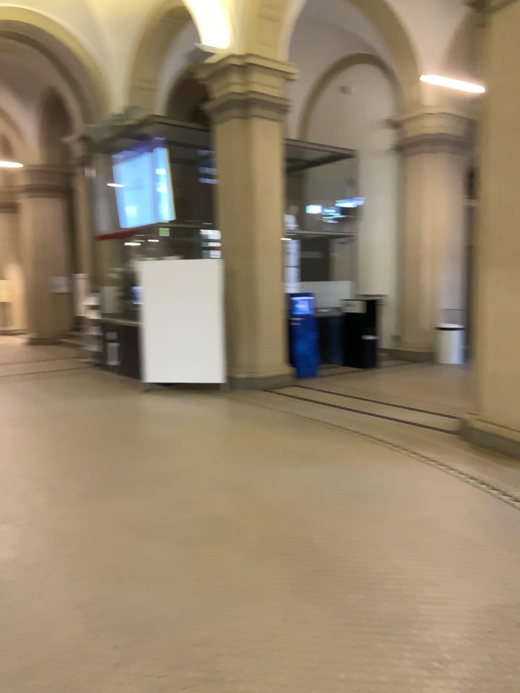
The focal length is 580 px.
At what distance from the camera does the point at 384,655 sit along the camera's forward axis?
2451 mm

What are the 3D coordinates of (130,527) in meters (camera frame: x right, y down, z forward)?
(-0.83, 1.22, 3.76)

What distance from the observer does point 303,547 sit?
345 centimetres

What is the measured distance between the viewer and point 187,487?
4.43 metres

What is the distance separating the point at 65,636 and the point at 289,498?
193cm

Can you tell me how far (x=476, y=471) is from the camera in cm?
466

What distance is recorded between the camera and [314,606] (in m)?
2.82

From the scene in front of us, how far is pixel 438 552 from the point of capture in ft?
11.0

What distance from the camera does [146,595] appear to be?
2.94 m

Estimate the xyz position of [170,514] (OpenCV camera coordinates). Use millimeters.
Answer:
(-601, 1196, 3951)

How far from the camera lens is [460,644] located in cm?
251

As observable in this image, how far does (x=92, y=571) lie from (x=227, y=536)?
0.83 meters

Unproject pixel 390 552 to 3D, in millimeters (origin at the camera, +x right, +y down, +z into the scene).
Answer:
(758, 1234, 3354)

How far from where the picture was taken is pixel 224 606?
283cm
